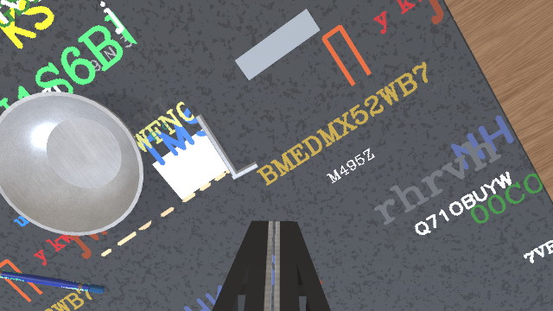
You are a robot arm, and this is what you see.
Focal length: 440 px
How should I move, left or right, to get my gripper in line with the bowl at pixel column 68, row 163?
left
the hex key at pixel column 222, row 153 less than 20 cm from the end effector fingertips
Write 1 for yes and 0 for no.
0
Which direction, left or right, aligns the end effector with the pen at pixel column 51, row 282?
left
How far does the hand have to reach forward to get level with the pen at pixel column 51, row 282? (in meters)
around 0.246 m
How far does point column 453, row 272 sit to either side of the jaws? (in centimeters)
right 16.4 cm
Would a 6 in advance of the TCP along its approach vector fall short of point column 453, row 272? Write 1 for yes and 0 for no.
1
